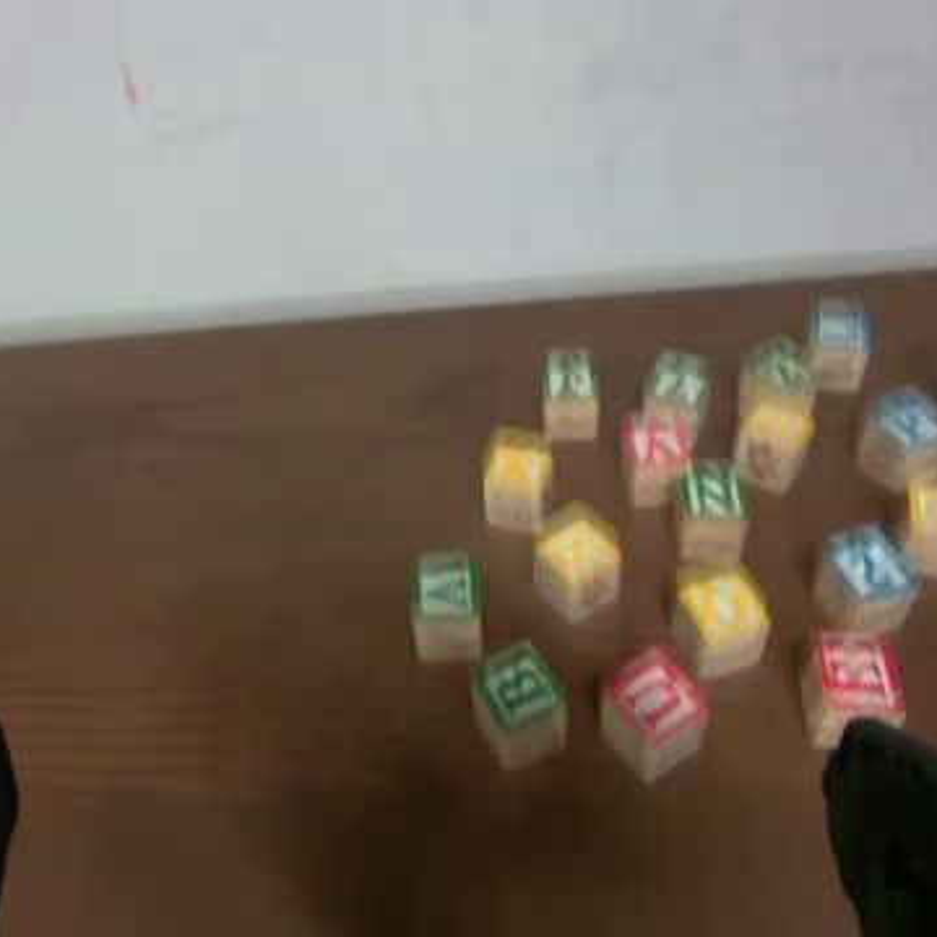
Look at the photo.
Q: Can I get the width of the yellow block at pixel column 722, row 597 (cm)? Leave out the unit.
A: 3.2
